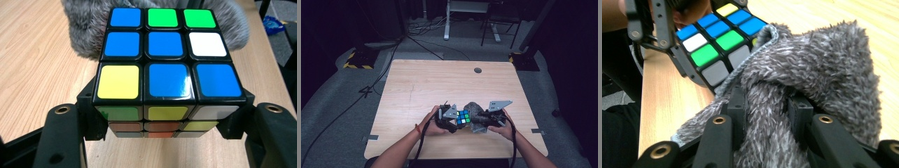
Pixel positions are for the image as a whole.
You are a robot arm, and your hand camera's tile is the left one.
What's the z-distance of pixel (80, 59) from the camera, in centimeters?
22.8
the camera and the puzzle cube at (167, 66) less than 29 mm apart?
No.
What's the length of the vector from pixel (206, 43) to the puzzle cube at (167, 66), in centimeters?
2.5
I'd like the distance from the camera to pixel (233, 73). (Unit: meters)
0.070
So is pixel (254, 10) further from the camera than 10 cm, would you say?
Yes.
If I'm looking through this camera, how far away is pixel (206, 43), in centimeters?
7.8
